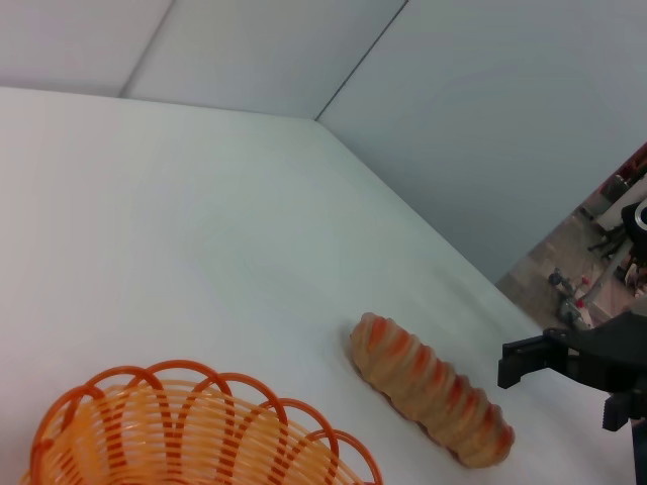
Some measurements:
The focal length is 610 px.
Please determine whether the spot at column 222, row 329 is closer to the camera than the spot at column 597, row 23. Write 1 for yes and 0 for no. 1
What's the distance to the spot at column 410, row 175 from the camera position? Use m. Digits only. 0.851
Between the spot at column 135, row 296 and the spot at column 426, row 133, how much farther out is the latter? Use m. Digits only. 0.475
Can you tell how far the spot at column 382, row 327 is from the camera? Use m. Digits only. 0.439
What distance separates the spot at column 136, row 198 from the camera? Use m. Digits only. 0.433
